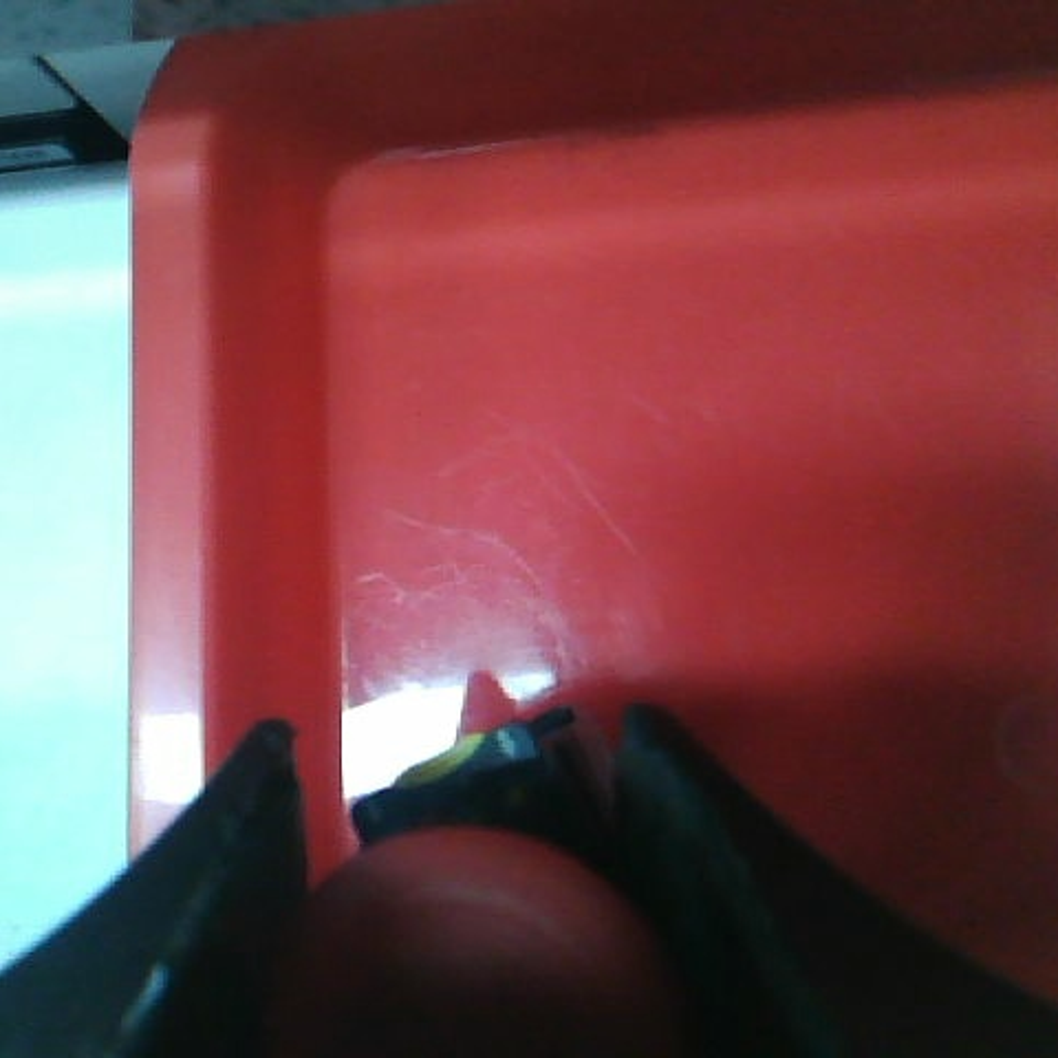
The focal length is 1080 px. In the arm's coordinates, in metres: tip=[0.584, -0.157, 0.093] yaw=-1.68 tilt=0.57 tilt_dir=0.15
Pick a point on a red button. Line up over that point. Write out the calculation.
Red button: at (492, 946)
Where the gripper would land: (476, 801)
Error right in the image ≈ 0.005 m
Error up in the image ≈ -0.010 m
Image right, in the arm's axes = (cos(yaw), sin(yaw)) = (cos(-1.68), sin(-1.68)) = (-0.109, -0.994)
Image up, in the arm's axes = (-sin(yaw), cos(yaw)) = (0.994, -0.109)
Move = error right × image right + error up × image up = 0.005 × (-0.109, -0.994) + (-0.010) × (0.994, -0.109) = (-0.010, -0.004) m
Target = tip + move = (0.584, -0.157) + (-0.010, -0.004) = (0.574, -0.161) m
Distance to move = √((-0.010)² + (-0.004)²) = 0.011 m
Lined up to begin with (within 0.02 m)? 0.011 < 0.02, so yes
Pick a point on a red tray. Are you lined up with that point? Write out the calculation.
Red tray: at (743, 444)
Where the gripper would land: (476, 801)
Error right in the image ≈ 0.037 m
Error up in the image ≈ 0.052 m
Image right, in the arm's axes = (cos(yaw), sin(yaw)) = (cos(-1.68), sin(-1.68)) = (-0.109, -0.994)
Image up, in the arm's axes = (-sin(yaw), cos(yaw)) = (0.994, -0.109)
Move = error right × image right + error up × image up = 0.037 × (-0.109, -0.994) + 0.052 × (0.994, -0.109) = (0.048, -0.042) m
Target = tip + move = (0.584, -0.157) + (0.048, -0.042) = (0.632, -0.199) m
Distance to move = √(0.048² + (-0.042)²) = 0.064 m
Lined up (within 0.02 m)? 0.064 ≥ 0.02, so no
